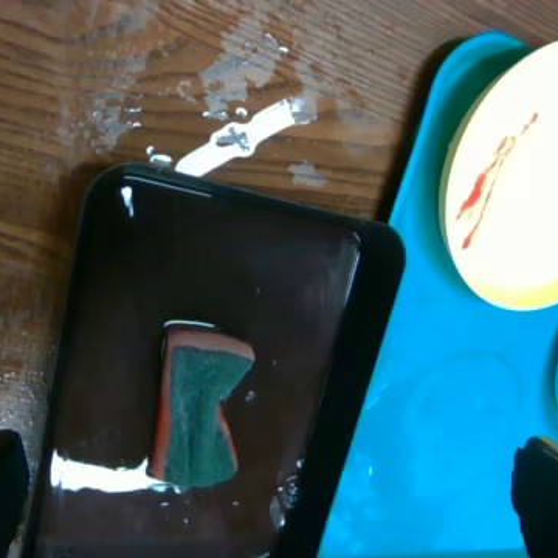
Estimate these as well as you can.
What is the depth gap between the gripper fingertips and the sponge at (210, 358), along the approach direction only? In meters, please. Return JSON. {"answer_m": 0.174}
do i go right to grab the blue plate at (461, 400)? Return JSON. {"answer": true}
How far does the sponge at (210, 358) sit to either side of the jaws? In meters, please. Return JSON. Use signs: + is right. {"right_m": -0.036}
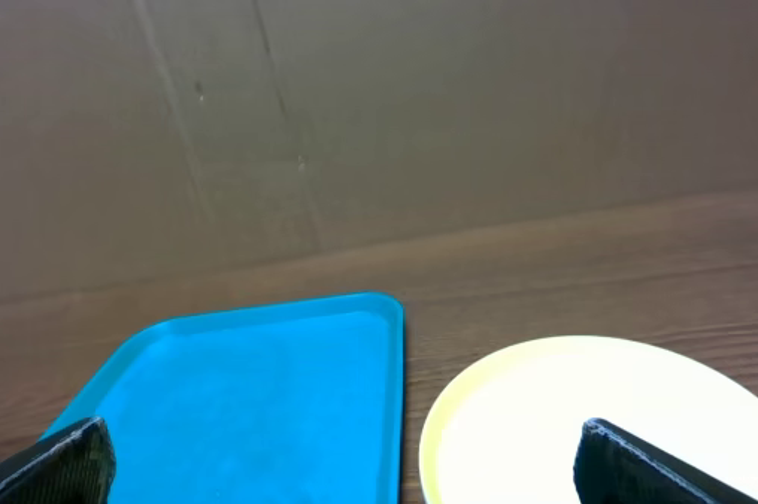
What is the depth gap between the gripper fingertips and the blue plate at (245, 397), along the approach direction only? In meters, please. Return JSON. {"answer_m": 0.252}
do i go right to grab the blue plate at (245, 397)? Return JSON. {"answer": false}
